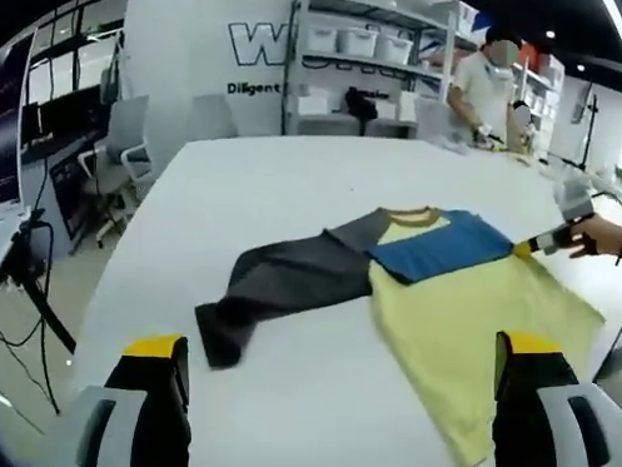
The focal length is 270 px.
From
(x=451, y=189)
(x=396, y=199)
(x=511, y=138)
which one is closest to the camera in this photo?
(x=396, y=199)

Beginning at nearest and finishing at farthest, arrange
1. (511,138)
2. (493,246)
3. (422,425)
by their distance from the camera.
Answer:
1. (422,425)
2. (493,246)
3. (511,138)

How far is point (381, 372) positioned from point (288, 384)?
8.9 cm

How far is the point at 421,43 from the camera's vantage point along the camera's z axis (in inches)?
93.74

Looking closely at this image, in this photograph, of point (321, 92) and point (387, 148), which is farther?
point (321, 92)

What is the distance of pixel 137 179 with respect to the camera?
1.50 m

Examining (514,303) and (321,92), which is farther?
(321,92)

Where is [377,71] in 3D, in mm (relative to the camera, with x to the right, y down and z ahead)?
(706, -1819, 2526)

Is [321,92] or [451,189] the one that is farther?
[321,92]

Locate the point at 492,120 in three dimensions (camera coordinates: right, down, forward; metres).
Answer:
(1.111, -0.696, 1.254)

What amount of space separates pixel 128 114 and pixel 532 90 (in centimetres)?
528.3

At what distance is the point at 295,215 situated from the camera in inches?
19.00

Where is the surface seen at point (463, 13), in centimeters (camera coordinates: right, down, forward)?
(158.0, -240.2, 176.3)

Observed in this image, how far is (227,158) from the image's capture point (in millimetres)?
767

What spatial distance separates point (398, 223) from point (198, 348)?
382 millimetres

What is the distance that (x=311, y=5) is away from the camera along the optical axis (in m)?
1.84

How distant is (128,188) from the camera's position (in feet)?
5.77

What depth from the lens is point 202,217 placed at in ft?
1.52

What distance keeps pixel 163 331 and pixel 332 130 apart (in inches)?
101.15

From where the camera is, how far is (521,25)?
7.557 feet

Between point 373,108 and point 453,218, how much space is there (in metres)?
2.02

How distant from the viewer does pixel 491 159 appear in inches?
42.77

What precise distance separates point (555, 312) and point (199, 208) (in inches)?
25.43
